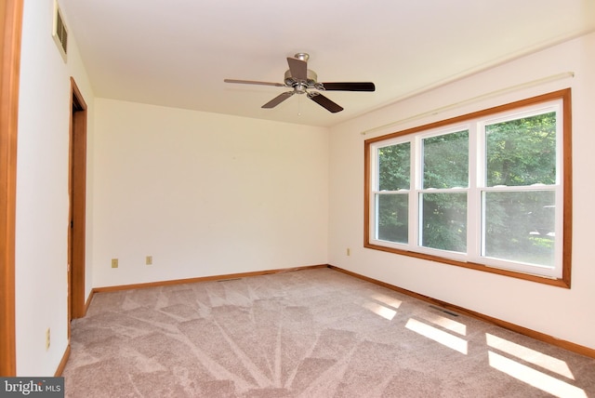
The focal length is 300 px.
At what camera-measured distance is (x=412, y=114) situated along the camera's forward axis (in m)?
3.88

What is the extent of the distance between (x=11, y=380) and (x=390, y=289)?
149 inches

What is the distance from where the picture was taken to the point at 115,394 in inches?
72.9

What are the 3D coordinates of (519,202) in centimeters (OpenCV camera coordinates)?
(214, 3, 290)

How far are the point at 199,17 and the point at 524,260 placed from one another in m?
3.51

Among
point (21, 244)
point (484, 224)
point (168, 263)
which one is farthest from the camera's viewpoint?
point (168, 263)

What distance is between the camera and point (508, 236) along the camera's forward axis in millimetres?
2992

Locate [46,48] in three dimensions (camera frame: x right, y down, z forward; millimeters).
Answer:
(-1462, -876, 1755)

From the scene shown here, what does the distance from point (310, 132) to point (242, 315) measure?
134 inches

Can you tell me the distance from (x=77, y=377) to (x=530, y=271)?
3752 mm

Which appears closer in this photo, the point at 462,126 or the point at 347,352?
the point at 347,352

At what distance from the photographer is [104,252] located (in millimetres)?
3969

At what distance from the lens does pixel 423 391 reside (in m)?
1.92

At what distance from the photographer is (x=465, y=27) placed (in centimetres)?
232

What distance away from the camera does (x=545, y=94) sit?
104 inches

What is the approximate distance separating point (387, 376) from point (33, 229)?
7.60 ft

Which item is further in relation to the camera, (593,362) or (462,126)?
(462,126)

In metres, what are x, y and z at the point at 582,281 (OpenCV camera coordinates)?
(2.28, 0.66, 2.40)

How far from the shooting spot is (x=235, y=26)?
2309 millimetres

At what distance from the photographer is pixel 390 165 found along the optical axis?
4422mm

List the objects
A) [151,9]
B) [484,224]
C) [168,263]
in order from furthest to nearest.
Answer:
[168,263], [484,224], [151,9]

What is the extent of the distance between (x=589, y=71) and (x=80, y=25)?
4.01m
